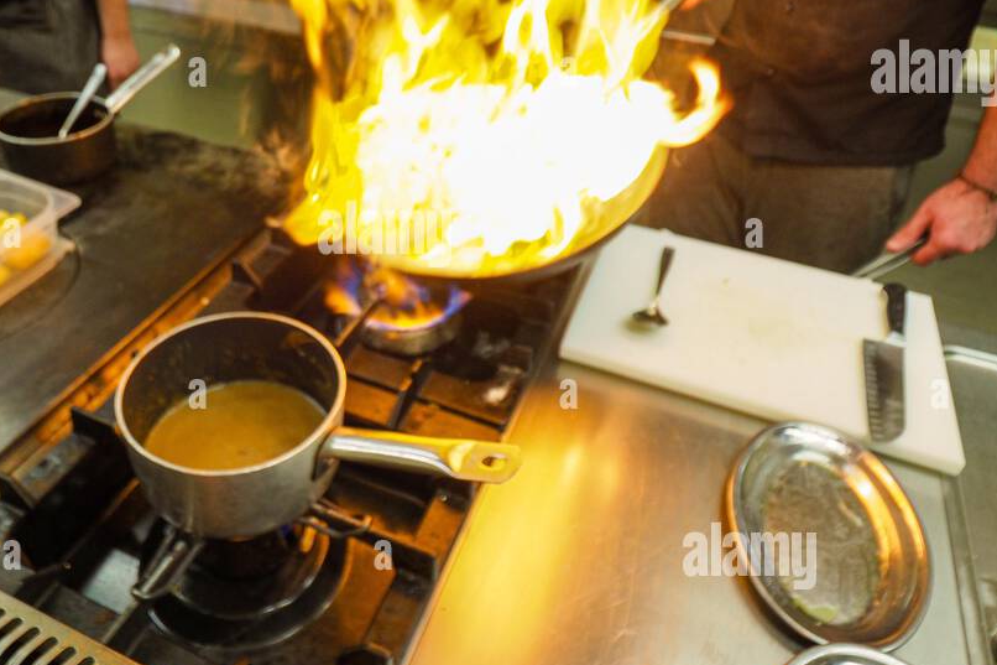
| depth at the small saucepan at [281, 473] | 58 centimeters. |
| camera-nearest of the spot at pixel [799, 529] and the spot at pixel [162, 275] | The spot at pixel [799, 529]. |
| measured distance the small saucepan at [281, 473] to the spot at pixel [162, 275] | 36 centimeters. |
| measured distance the spot at pixel [992, 479] to the spot at pixel [706, 573] | 28 centimeters. |
| camera depth of the spot at pixel [706, 573] | 65 centimeters. |
| camera-to-spot at pixel [992, 479] distance | 75 centimeters. |
